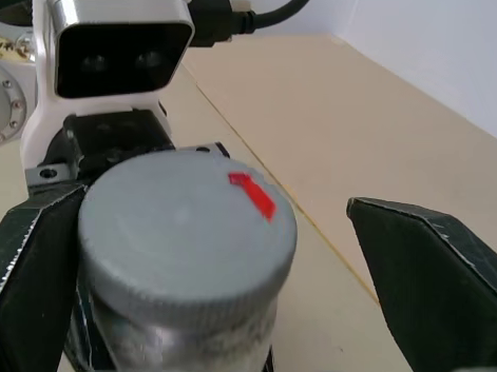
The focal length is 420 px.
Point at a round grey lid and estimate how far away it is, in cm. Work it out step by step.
Location: (180, 227)
Edges: (79, 239), (295, 239)
Apparent size = 295 - 79 = 216 px
Physical size ≈ 4.4 cm
Distance from the camera = focal length · physical size / apparent size = 420 · 4.4 / 216 = 8.6 cm
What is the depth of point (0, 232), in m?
0.069
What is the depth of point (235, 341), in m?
0.082
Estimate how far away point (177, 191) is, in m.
0.095
